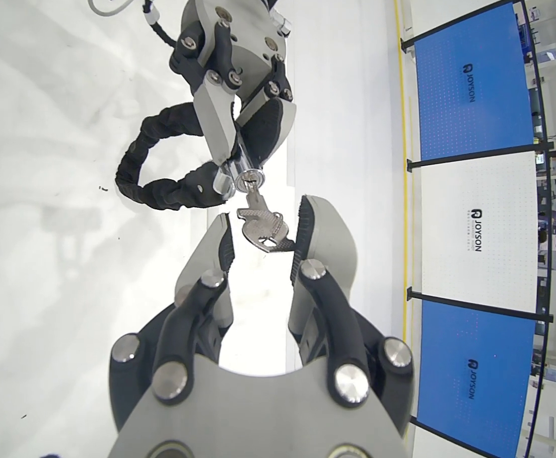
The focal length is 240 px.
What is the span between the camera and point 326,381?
0.063 metres

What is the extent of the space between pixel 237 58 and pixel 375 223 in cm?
224.1

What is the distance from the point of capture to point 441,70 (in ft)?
7.927

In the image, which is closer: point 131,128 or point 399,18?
point 131,128

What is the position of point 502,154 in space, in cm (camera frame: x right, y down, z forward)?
(209.0, -69.0, 212.3)

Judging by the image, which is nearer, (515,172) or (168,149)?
(168,149)

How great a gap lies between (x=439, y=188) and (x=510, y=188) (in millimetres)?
600

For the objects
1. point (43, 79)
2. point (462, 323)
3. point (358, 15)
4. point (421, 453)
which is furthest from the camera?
point (421, 453)

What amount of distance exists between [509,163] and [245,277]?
2793 mm

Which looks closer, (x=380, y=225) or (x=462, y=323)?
(x=380, y=225)

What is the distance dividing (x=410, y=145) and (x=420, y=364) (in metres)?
2.504

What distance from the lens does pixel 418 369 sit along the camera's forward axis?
9.089ft

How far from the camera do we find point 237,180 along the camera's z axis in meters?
0.143

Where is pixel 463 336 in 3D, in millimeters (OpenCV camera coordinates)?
(1876, 1095, 2433)

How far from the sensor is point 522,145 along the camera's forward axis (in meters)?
2.014

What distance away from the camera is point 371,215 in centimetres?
214.8

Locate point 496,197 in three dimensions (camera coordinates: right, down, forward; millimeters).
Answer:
(2044, -295, 2178)

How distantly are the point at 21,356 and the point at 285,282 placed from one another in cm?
45.1

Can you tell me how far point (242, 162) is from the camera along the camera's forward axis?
0.476 ft

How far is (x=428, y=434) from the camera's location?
267.4 cm

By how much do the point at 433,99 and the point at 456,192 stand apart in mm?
1057

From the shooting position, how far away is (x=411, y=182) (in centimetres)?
275.5

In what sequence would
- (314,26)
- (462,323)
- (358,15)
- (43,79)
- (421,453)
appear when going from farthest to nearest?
(421,453) > (462,323) > (358,15) > (314,26) > (43,79)
